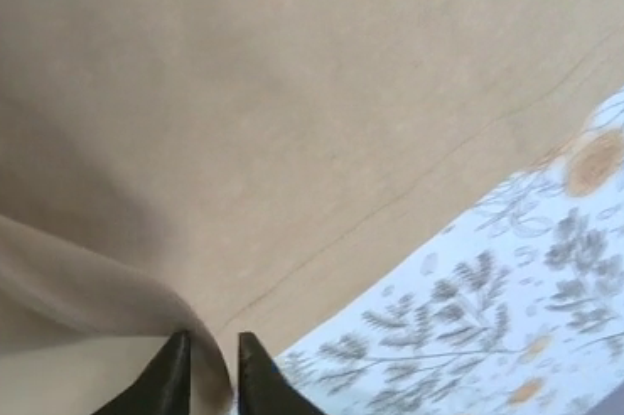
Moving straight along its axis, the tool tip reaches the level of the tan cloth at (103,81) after 41 mm.
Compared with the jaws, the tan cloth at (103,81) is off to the left.
